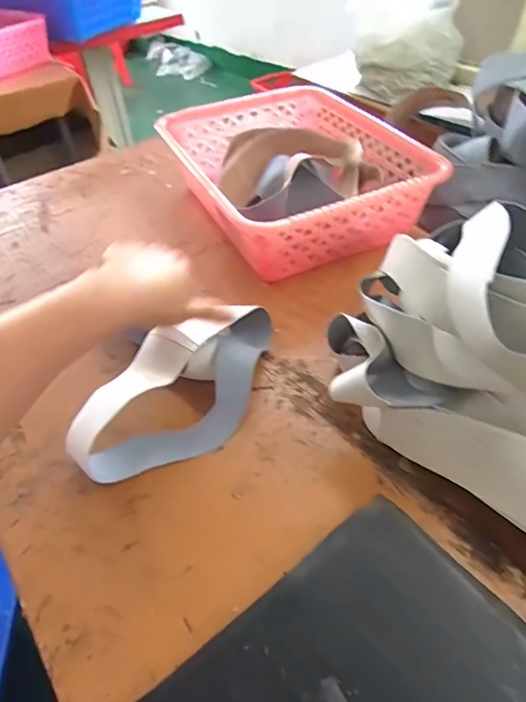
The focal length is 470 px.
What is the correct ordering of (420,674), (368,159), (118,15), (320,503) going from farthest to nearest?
(118,15)
(368,159)
(320,503)
(420,674)

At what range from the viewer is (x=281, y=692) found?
33.1cm

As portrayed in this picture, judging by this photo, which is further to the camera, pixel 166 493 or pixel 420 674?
pixel 166 493

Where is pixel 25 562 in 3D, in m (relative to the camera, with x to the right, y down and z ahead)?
(-0.210, 0.188, 0.419)

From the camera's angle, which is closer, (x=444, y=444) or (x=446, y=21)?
(x=444, y=444)

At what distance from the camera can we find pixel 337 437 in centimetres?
49.4

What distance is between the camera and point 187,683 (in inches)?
13.20

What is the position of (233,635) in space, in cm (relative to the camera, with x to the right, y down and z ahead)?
(-2.2, 21.3, 35.5)

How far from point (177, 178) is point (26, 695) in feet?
3.10

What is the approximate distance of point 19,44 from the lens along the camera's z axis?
130.2cm

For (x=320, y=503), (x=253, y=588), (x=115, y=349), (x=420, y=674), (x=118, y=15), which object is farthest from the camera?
(x=118, y=15)

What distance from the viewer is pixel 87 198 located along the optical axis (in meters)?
0.87

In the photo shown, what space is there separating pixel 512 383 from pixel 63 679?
43.7cm

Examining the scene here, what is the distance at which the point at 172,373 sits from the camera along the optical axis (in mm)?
478

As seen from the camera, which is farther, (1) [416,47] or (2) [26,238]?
(1) [416,47]

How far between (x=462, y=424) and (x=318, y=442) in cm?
14.6

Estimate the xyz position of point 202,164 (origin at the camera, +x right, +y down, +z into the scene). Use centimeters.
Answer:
(-11.2, -34.6, 87.8)

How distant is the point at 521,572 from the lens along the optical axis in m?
0.40

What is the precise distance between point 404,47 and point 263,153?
424 mm

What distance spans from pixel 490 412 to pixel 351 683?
9.86 inches

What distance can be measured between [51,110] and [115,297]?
1.27 metres

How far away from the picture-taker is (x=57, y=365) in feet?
1.12

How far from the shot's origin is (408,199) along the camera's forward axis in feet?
2.13
